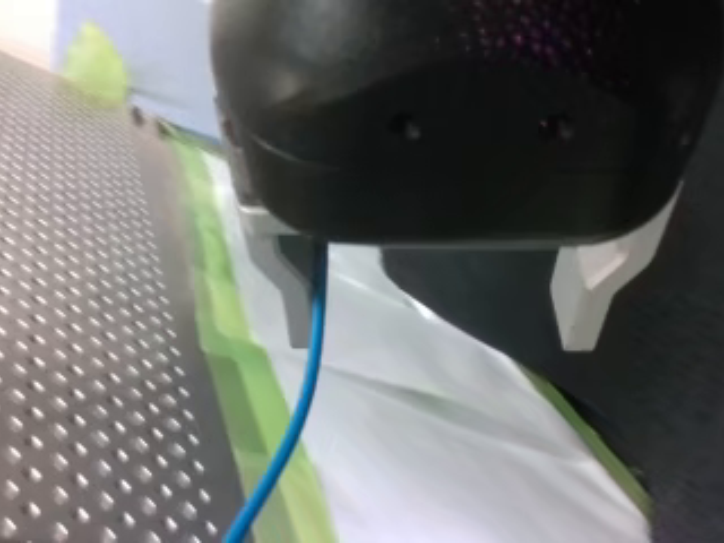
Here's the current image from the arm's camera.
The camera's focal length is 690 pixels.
- point (161, 367) vs point (148, 451) farther: Point (161, 367).
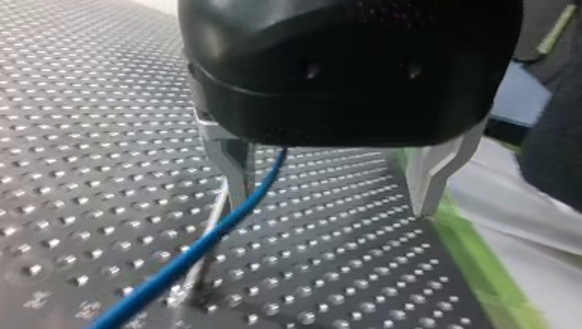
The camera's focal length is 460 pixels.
- point (466, 202) vs point (510, 76) farther: Point (510, 76).
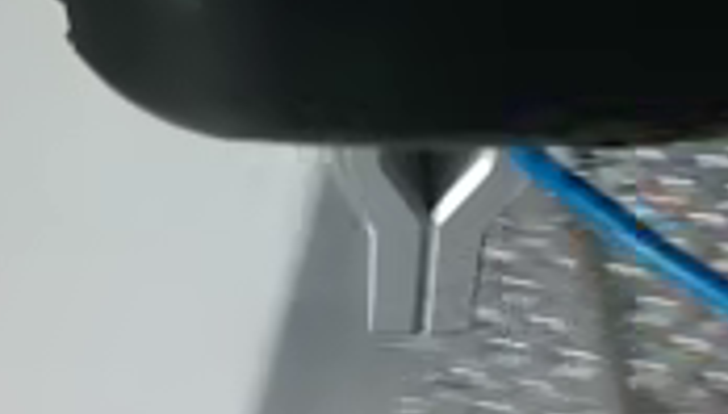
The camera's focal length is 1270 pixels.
- point (10, 357) vs point (709, 407) farther: Point (10, 357).
